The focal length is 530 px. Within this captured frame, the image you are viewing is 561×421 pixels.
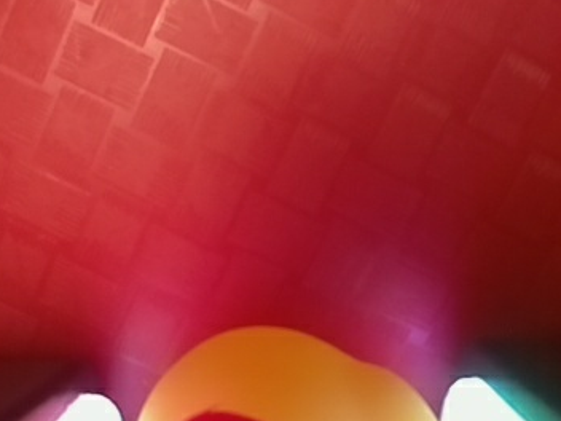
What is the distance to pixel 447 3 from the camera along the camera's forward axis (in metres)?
0.069

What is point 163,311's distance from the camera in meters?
0.074

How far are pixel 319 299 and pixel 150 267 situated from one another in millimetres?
24

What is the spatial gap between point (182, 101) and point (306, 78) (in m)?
0.017

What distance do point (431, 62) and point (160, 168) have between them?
0.128 feet

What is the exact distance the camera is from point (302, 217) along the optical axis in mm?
73

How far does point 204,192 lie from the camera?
7.2 cm

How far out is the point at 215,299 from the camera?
0.074m

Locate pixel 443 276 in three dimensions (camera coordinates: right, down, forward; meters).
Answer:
(0.023, 0.009, 0.075)

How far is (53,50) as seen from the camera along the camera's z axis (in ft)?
0.221

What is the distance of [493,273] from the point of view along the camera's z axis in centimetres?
7.5

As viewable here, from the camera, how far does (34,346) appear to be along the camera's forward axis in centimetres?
7.4

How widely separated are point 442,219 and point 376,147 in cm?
1.4

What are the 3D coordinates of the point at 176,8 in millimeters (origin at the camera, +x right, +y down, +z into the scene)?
(-14, -26, 67)

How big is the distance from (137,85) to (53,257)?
27 mm

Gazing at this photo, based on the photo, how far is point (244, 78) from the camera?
0.069 meters

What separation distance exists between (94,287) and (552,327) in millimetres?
66

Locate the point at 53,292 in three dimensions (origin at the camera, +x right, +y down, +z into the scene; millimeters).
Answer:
(-32, 12, 73)
